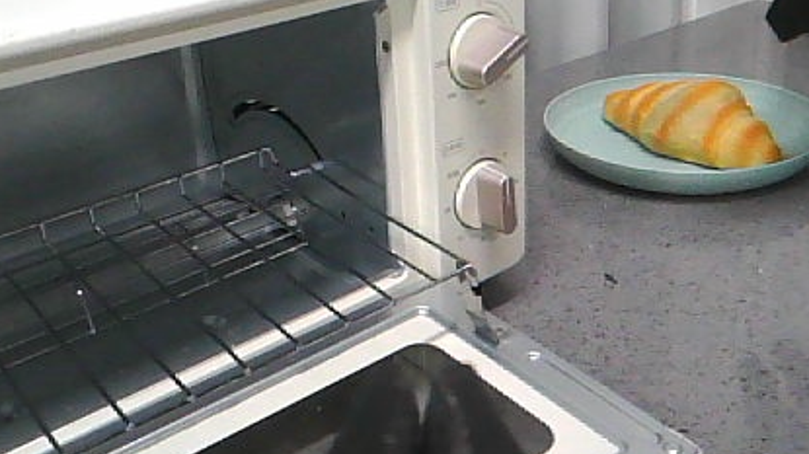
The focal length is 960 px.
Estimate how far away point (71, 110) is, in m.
0.50
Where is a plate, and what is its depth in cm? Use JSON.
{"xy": [599, 149], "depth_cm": 69.2}
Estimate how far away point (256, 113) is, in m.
0.52
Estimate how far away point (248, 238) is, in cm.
51.6
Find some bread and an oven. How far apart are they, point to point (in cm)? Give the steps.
Bread: at (702, 121), depth ≈ 65.8 cm
Oven: at (143, 178), depth ≈ 53.7 cm
Gap across the image ≈ 34.9 cm
Depth gap = 65.8 - 53.7 = 12.1 cm
Straight-line distance = √(gap across the image² + depth gap²) = √(34.9² + 12.1²) = 36.9 cm
